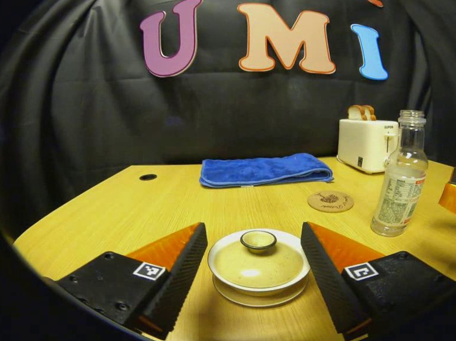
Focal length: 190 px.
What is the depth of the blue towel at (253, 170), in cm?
51.9
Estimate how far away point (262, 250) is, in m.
0.120
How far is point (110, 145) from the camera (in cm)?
57.6
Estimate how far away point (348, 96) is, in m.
0.622
